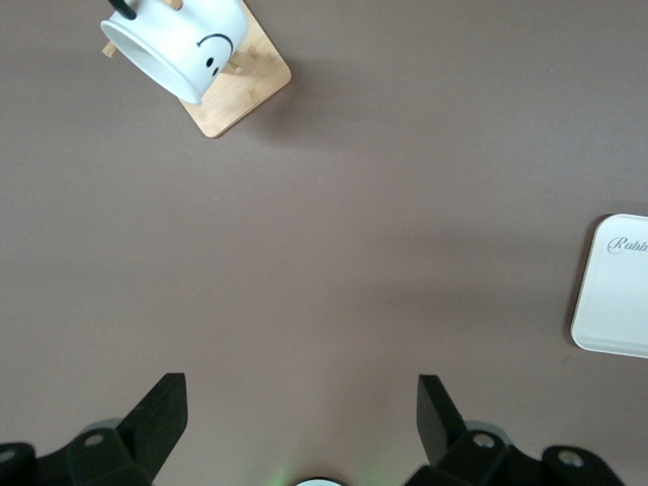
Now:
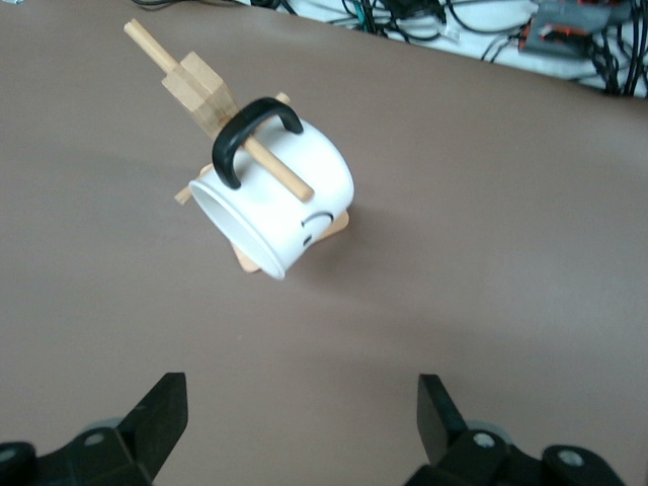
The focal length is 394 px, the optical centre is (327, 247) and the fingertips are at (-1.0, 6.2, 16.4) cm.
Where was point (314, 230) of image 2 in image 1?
[216, 53]
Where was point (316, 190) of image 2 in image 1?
[191, 5]
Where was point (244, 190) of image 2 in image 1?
[141, 19]
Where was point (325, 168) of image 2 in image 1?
out of view
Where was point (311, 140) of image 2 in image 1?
out of view
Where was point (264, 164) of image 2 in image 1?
out of view
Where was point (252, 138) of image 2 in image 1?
out of view
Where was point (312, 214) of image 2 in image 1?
[206, 36]
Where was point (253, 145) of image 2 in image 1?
out of view
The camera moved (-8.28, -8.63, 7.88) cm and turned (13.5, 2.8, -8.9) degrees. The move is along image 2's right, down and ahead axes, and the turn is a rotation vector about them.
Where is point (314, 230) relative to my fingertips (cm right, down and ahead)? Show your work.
Match in image 1: (216, 53)
Lens distortion: small
With the camera's turn undone = (216, 53) rotated by (-13.5, -2.8, 8.9) degrees = (228, 141)
Shift in y = 141 - 230 = -89 px
Pixels from centre = 141 - 247 = -106 px
Depth = (focal length · move down - pixels from centre · move ahead) / shift = (394 · (-8.63) - (-106) · 7.88) / (-89) = (-3400.22 - (-835.28)) / (-89) = -2564.94 / (-89) = 28.8 cm
Right of the camera = (x - centre x) · depth / focal length = (314 - 327) · 28.8 / 394 = -1.0 cm
Down from the camera = (y - centre y) · depth / focal length = (230 - 247) · 28.8 / 394 = -1.2 cm
Offset = (right, down, depth) - fingertips = (-1.0, -1.2, 28.8) - (-1.0, 6.2, 16.4) = (0.0, -7.4, 12.4) cm
Between the fingers? no
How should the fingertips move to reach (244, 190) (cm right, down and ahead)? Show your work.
Match in image 1: (141, 19)
Lens distortion: small
With the camera's turn undone = (141, 19) rotated by (-13.5, -2.8, 8.9) degrees = (166, 102)
Shift in y = 102 - 190 = -88 px
Pixels from centre = 102 - 247 = -145 px
Depth = (focal length · move down - pixels from centre · move ahead) / shift = (394 · (-8.63) - (-145) · 7.88) / (-88) = (-3400.22 - (-1142.6)) / (-88) = -2257.62 / (-88) = 25.7 cm
Right of the camera = (x - centre x) · depth / focal length = (244 - 327) · 25.7 / 394 = -5.4 cm
Down from the camera = (y - centre y) · depth / focal length = (190 - 247) · 25.7 / 394 = -3.7 cm
Offset = (right, down, depth) - fingertips = (-5.4, -3.7, 25.7) - (-1.0, 6.2, 16.4) = (-4.4, -9.9, 9.3) cm
Between the fingers? no
